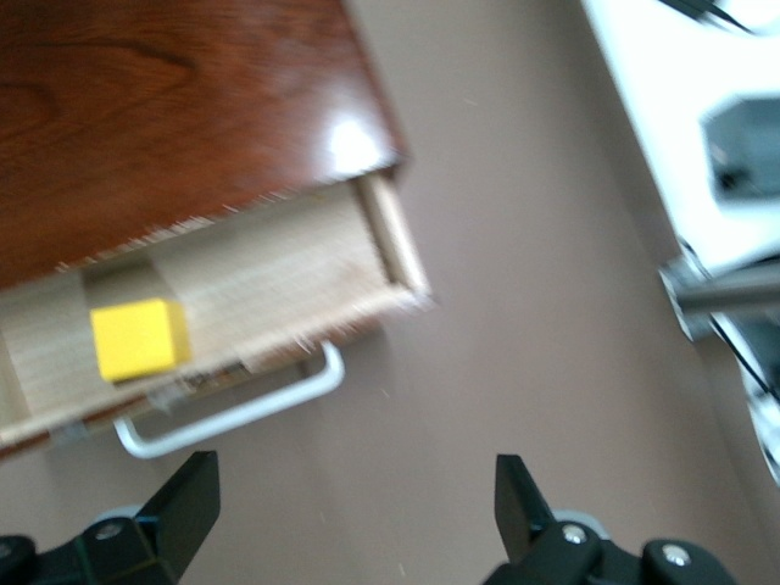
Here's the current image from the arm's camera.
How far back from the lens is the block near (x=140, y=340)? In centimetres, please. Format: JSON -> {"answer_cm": 32.4}
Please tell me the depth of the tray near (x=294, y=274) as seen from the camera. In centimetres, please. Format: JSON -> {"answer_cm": 39.8}
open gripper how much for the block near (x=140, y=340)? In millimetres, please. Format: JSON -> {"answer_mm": 63}
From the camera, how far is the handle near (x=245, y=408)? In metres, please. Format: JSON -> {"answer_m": 0.498}
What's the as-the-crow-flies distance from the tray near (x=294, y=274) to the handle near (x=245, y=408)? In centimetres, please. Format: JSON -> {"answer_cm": 18.5}
